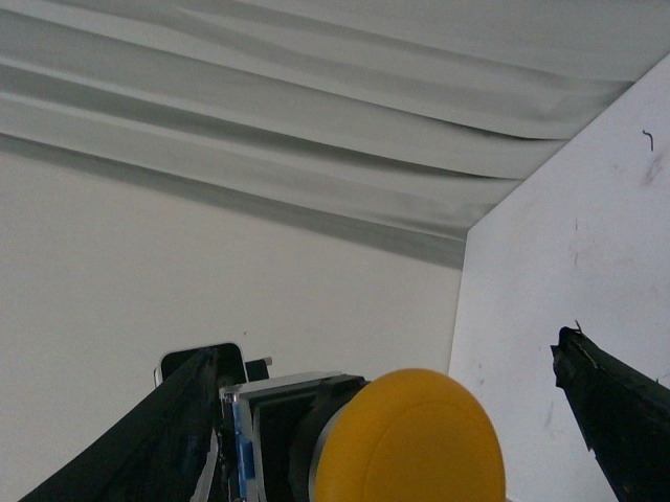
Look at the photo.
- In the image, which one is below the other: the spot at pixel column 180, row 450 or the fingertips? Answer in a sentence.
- The spot at pixel column 180, row 450 appears below the fingertips in the image.
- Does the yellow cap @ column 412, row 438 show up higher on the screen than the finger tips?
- No.
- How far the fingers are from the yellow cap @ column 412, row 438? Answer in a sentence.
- Distance from the claw tips to the yellow cap @ column 412, row 438 is estimated at 29 millimeters.
